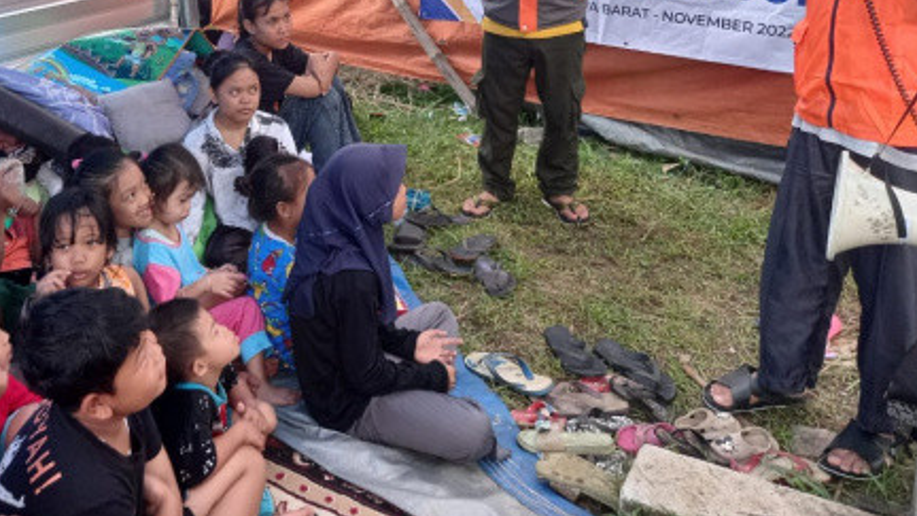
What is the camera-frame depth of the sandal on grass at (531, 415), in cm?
330.5
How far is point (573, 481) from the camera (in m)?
2.907
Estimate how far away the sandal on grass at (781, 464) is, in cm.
294.1
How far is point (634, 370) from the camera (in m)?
3.520
